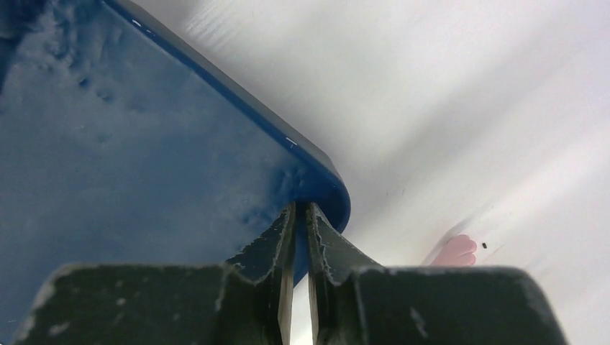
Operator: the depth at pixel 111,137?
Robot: 15.3 cm
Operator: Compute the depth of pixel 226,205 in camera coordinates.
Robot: 15.9 cm
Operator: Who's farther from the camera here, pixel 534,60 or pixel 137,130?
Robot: Pixel 534,60
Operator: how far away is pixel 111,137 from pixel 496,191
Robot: 24.4 cm
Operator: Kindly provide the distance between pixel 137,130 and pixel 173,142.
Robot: 1.8 cm
